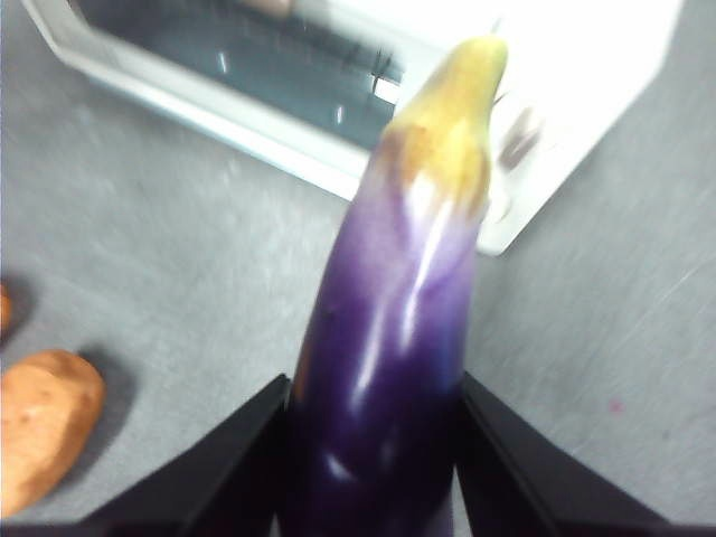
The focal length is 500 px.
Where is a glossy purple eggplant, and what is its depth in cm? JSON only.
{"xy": [386, 337], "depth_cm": 8.7}
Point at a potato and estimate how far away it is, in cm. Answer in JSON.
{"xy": [39, 425], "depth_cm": 26.2}
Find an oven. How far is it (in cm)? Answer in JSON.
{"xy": [559, 101], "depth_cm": 21.9}
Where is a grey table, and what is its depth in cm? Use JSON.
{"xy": [169, 224], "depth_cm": 36.3}
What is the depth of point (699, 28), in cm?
50.3
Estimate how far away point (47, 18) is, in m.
0.339
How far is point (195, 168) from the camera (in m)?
0.381
